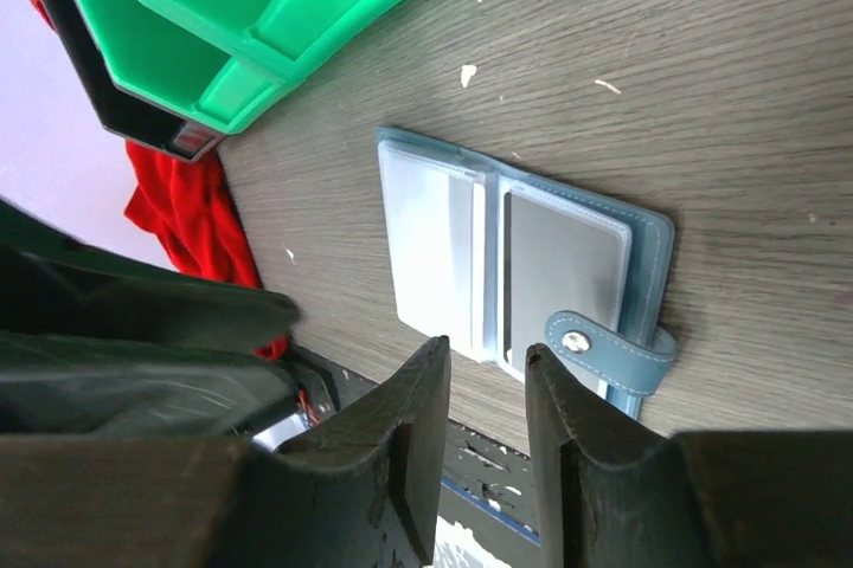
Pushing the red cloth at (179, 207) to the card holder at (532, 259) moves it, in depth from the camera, closer
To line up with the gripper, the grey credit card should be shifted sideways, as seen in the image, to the left.
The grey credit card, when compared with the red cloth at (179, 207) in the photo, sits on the right.
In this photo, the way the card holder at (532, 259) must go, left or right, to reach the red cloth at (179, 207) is left.
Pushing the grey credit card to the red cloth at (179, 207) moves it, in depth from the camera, farther
